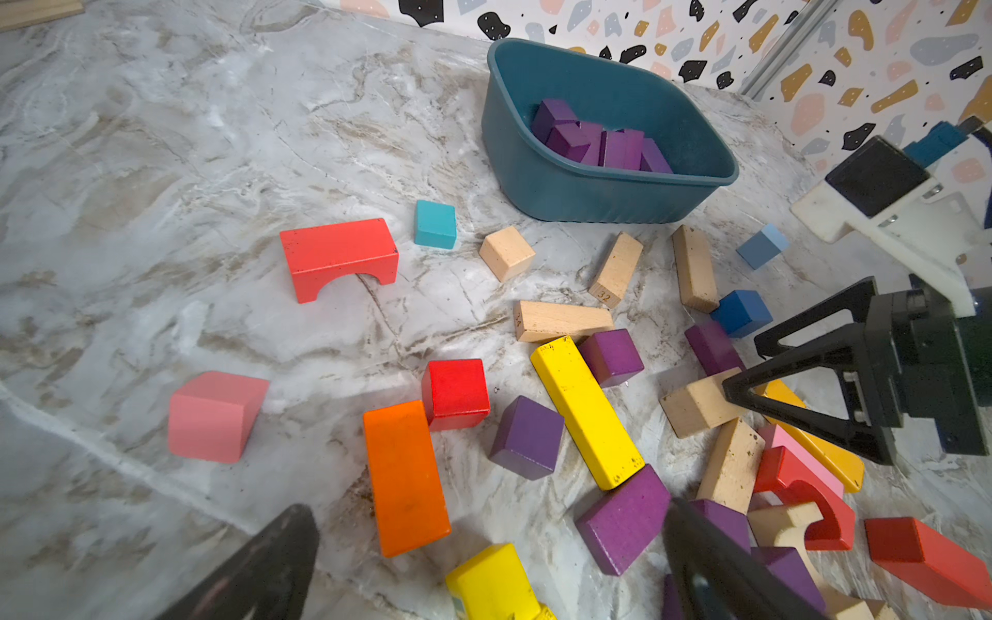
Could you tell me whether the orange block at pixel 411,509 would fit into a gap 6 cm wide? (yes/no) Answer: Yes
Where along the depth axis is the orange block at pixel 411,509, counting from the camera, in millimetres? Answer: Approx. 147 mm
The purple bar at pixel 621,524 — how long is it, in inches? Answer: Approx. 2.3 in
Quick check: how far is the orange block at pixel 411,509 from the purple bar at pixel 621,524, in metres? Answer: Approx. 0.117 m
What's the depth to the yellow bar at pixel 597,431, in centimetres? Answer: Approx. 21.0 cm
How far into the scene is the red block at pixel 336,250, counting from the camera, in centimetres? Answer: Approx. 19.3 cm
